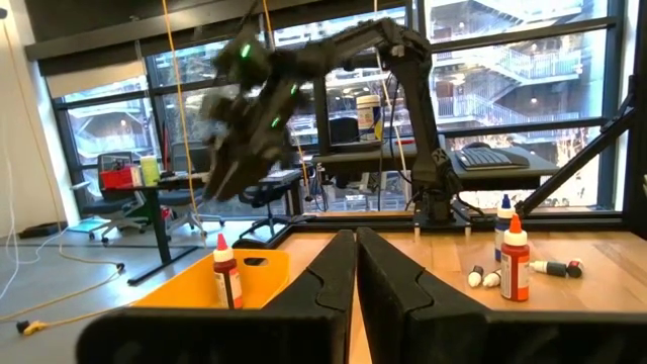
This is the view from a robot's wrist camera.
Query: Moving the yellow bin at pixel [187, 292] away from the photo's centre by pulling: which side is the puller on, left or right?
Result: left
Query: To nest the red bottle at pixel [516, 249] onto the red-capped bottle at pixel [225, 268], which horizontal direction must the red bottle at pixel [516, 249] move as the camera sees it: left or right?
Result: left
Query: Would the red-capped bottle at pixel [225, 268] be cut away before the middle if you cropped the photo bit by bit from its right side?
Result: no
